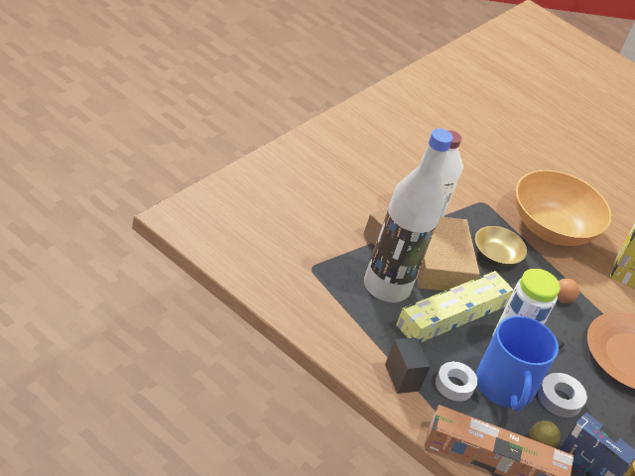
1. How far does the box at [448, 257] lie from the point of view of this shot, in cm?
Approximately 180 cm.
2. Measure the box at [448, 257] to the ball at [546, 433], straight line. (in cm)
approx 34 cm
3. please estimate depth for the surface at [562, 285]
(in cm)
183 cm.
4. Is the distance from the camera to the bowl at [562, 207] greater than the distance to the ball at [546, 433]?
Yes.
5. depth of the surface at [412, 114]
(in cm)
Its depth is about 214 cm.
